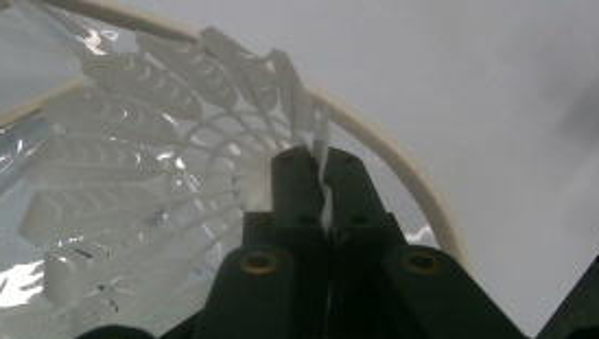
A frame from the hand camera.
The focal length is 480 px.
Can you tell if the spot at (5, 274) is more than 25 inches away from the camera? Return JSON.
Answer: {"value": false}
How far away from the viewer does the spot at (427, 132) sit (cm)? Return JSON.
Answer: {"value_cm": 42.7}
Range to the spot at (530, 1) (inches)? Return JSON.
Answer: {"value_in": 20.9}
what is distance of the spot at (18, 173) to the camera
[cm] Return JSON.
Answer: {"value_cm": 29.5}
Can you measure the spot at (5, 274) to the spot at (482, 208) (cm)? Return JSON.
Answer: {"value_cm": 36.8}
